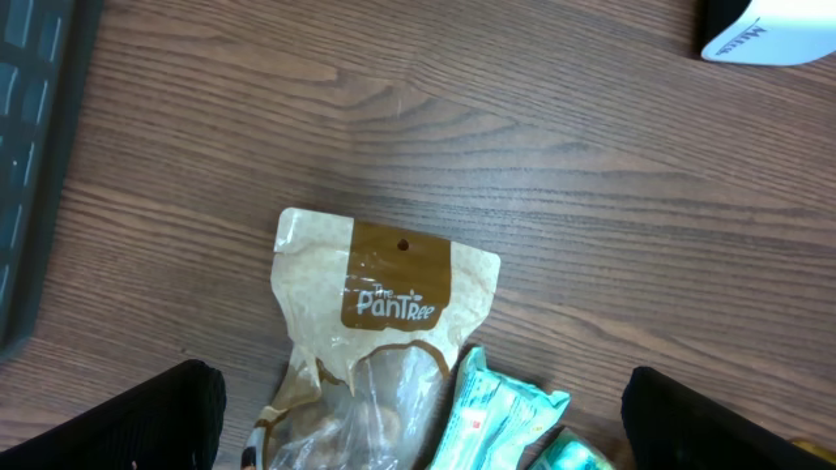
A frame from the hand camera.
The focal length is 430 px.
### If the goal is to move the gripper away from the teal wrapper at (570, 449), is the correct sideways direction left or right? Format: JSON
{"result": "left"}

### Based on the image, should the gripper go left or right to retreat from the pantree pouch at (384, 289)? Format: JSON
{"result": "right"}

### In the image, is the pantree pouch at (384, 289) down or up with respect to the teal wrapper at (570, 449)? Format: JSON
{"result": "up"}

